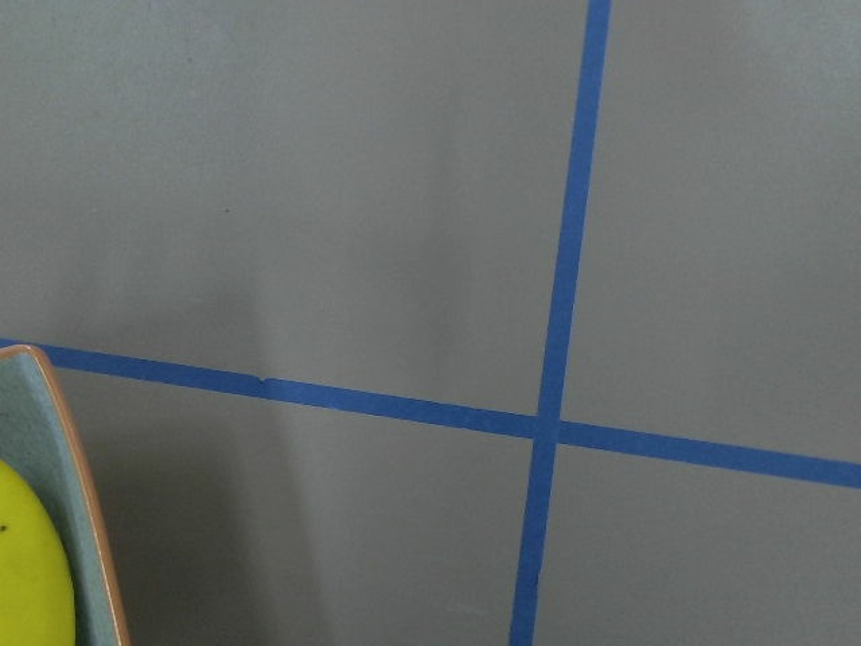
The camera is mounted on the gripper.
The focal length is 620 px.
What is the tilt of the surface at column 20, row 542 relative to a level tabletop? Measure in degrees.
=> About 42°.
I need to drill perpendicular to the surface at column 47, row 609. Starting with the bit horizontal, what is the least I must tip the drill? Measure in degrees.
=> About 39°.
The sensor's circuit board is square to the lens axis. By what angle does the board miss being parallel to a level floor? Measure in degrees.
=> About 9°.
